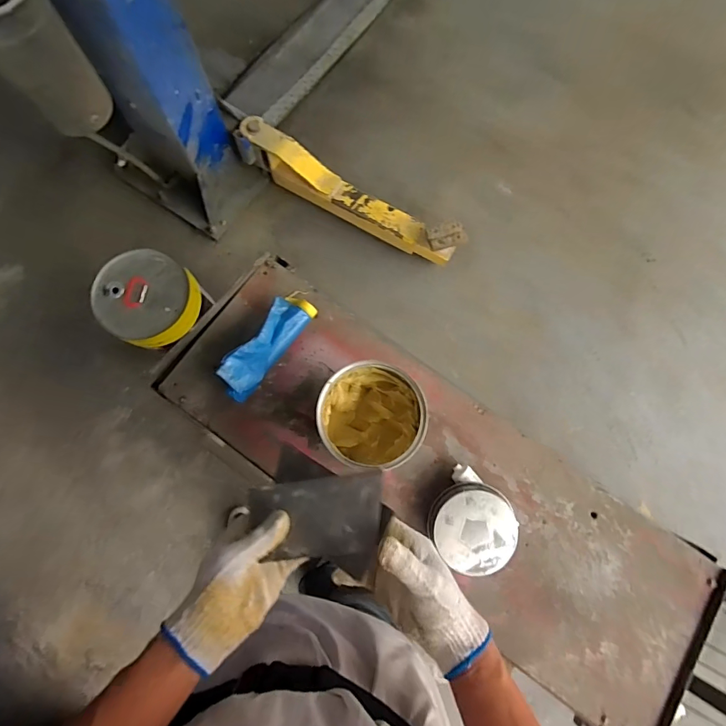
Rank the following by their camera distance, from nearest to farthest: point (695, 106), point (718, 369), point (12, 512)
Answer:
point (12, 512)
point (718, 369)
point (695, 106)

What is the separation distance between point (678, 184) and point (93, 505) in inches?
94.70

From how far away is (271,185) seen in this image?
1.55 meters

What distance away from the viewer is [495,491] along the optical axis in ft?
2.20

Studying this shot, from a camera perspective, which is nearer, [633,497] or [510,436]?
[510,436]

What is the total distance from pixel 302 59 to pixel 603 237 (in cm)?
140.3

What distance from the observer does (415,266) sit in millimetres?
1468

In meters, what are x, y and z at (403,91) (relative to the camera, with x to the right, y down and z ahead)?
(0.169, -1.146, 1.673)

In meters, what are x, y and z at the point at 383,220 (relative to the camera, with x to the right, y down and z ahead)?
(0.072, -0.513, 1.437)

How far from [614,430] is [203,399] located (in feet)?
4.36

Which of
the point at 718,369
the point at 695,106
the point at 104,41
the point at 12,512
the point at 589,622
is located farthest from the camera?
the point at 695,106

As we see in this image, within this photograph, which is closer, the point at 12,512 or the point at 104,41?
the point at 104,41

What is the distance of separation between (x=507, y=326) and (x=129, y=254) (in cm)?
123.6

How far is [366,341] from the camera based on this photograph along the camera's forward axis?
75.7cm

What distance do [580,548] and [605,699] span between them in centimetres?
20.9

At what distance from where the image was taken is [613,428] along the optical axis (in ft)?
4.53

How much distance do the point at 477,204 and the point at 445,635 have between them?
152.0 centimetres

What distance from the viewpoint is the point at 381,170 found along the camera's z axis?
1.63m

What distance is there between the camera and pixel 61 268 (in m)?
1.55

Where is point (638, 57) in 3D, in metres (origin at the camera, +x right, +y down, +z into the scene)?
(1.247, -1.385, 1.779)

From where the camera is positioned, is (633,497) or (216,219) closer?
(633,497)

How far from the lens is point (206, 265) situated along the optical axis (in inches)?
60.43

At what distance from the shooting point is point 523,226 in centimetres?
155.4
